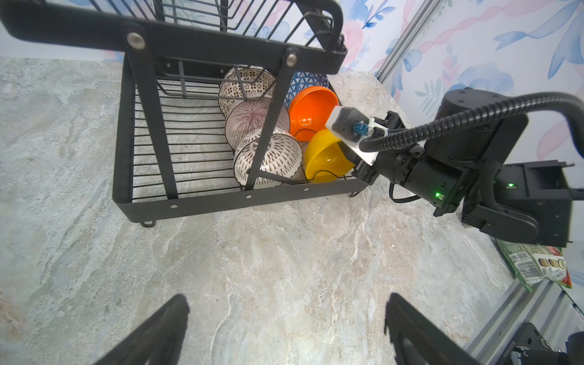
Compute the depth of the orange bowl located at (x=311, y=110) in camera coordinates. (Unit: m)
0.433 m

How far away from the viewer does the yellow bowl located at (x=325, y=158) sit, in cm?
37.3 cm

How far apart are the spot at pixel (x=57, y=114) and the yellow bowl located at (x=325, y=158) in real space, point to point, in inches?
17.4 in

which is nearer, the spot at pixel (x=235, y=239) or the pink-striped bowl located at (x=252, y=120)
The spot at pixel (x=235, y=239)

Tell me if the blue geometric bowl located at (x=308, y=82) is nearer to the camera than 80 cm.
Yes

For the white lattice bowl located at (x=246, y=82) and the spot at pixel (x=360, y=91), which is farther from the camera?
The spot at pixel (x=360, y=91)

